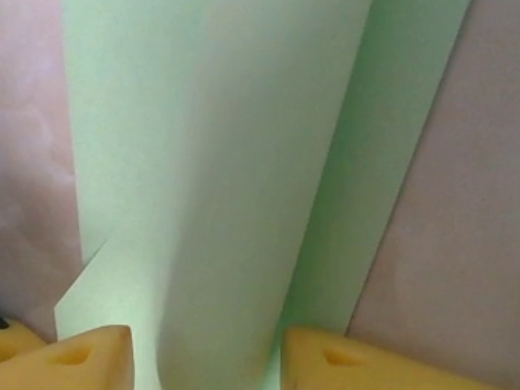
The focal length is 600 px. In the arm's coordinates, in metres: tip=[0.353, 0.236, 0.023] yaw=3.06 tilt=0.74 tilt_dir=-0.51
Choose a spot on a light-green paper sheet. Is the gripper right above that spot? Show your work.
Light-green paper sheet: at (253, 90)
Spot straight below the gripper: (209, 356)
Gap right in the image ≈ 0.008 m
Gap up in the image ≈ 0.042 m
Image right, in the arm's axes = (cos(yaw), sin(yaw)) = (cos(3.06), sin(3.06)) = (-0.997, 0.082)
Image up, in the arm's axes = (-sin(yaw), cos(yaw)) = (-0.082, -0.997)
Move = gap right · image right + gap up · image up = 0.008 · (-0.997, 0.082) + 0.042 · (-0.082, -0.997) = (-0.011, -0.041) m
New position = tip + move = (0.353, 0.236) + (-0.011, -0.041) = (0.342, 0.195) m
Distance to move = √((-0.011)² + (-0.041)²) = 0.042 m
Lined up (within 0.02 m)? 0.042 ≥ 0.02, so no
